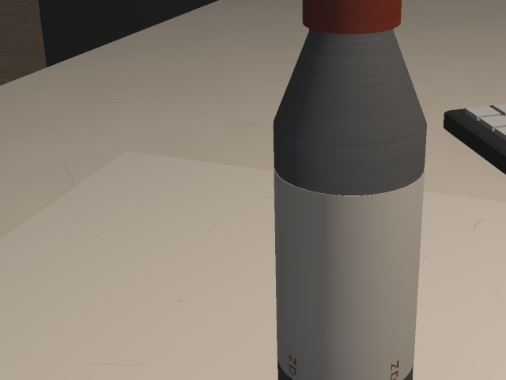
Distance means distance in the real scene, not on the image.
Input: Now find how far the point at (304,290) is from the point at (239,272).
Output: Looks like 0.122 meters.
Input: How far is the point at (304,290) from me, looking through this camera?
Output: The depth is 0.289 meters.
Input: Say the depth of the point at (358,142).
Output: Close to 0.263 meters.
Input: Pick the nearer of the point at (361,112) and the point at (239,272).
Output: The point at (361,112) sits closer.
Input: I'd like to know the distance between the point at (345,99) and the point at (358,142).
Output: Roughly 0.013 meters in a straight line.
